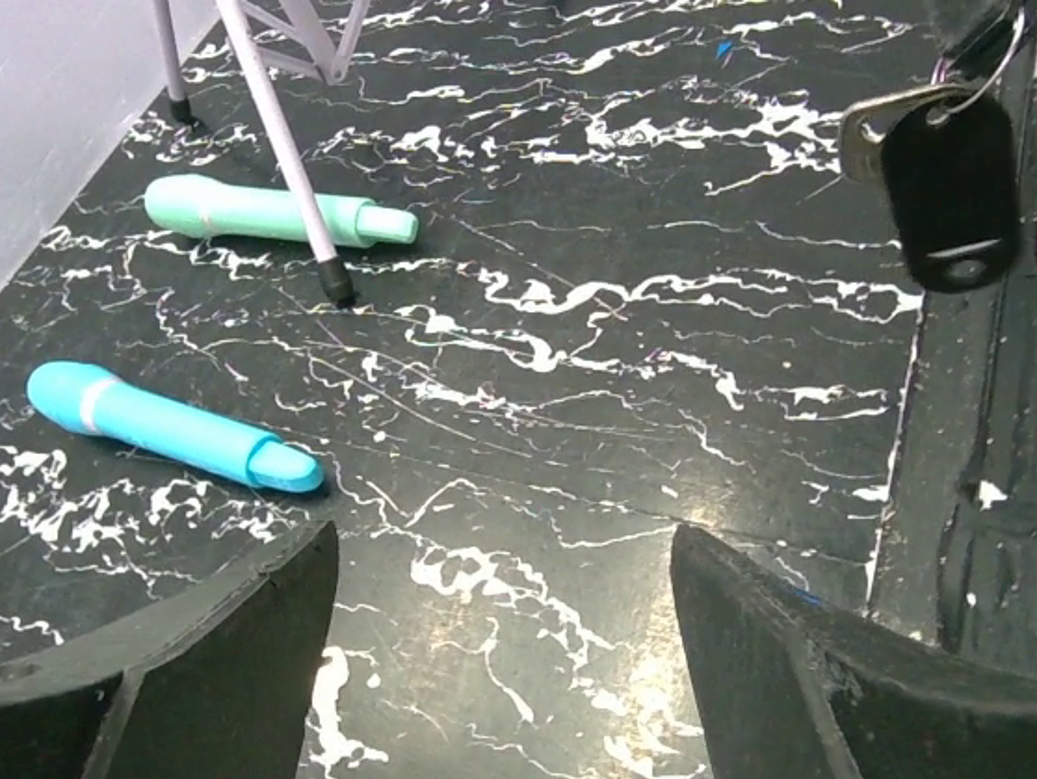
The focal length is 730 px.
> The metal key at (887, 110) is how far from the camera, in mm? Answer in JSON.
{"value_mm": 128}
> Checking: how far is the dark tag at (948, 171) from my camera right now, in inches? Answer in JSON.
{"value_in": 5.1}
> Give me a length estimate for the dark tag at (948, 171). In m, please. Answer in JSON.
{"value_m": 0.035}
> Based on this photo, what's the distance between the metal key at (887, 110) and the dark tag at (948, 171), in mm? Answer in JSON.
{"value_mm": 16}
